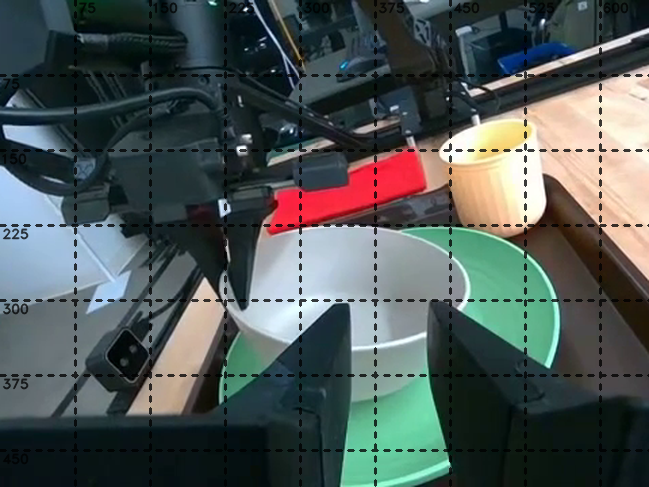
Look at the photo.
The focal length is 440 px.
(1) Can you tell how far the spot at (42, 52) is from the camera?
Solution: 20.6 cm
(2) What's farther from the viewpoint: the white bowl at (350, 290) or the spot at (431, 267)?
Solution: The white bowl at (350, 290)
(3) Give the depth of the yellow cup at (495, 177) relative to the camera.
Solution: 37.1 cm
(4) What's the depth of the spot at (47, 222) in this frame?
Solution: 306.3 cm
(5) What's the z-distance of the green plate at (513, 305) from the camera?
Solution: 31.4 cm
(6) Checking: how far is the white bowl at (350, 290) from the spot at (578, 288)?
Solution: 18.0 cm
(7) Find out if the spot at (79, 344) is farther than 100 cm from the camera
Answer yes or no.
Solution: Yes
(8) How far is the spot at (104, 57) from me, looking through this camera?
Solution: 22.8 cm
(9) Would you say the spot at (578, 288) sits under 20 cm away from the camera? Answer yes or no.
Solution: No
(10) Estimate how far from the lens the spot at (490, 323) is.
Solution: 32.2 cm
